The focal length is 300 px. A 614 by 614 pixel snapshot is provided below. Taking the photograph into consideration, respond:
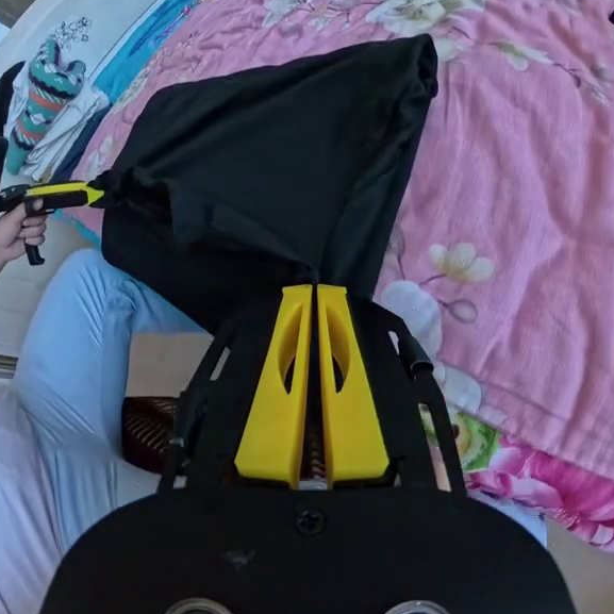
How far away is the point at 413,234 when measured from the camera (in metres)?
0.20

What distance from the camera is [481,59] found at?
189 mm

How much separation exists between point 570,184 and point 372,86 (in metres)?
0.18

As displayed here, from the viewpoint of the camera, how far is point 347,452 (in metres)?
0.06

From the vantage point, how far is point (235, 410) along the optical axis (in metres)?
0.07

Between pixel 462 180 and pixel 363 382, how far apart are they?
185 mm

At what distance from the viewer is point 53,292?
448 mm

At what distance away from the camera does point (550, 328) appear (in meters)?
0.15

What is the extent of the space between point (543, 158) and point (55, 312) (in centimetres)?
68.9

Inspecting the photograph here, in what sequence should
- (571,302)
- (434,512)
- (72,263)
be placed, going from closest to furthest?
(434,512)
(571,302)
(72,263)

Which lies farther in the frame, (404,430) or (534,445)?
(534,445)

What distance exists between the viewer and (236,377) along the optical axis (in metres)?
0.08

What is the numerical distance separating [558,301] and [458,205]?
0.10 meters

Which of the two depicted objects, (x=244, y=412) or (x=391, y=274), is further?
(x=391, y=274)

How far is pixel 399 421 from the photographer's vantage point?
0.07 metres

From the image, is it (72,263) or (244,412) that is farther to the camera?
(72,263)

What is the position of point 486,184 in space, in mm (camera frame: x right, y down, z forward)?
(130, -86, 179)

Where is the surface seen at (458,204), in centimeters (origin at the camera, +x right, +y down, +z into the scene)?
(10.8, -7.2, 18.8)

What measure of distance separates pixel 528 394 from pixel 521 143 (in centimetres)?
18.1

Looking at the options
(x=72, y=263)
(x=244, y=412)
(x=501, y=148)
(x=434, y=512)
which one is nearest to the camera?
(x=434, y=512)

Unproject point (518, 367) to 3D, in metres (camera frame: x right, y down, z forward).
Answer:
(0.135, 0.041, 0.161)

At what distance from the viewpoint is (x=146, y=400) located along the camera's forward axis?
438mm

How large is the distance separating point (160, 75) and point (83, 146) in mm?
344
